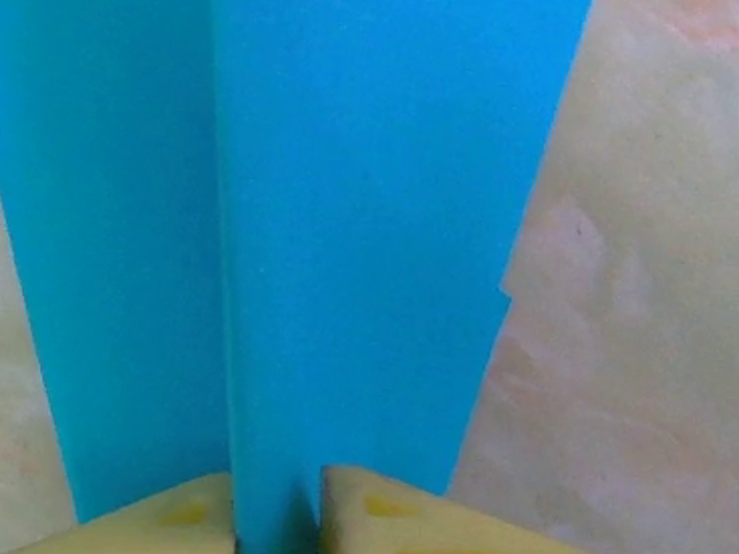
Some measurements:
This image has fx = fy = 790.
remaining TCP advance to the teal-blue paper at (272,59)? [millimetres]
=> approx. 57 mm
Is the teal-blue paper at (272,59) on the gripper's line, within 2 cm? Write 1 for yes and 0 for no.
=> 0
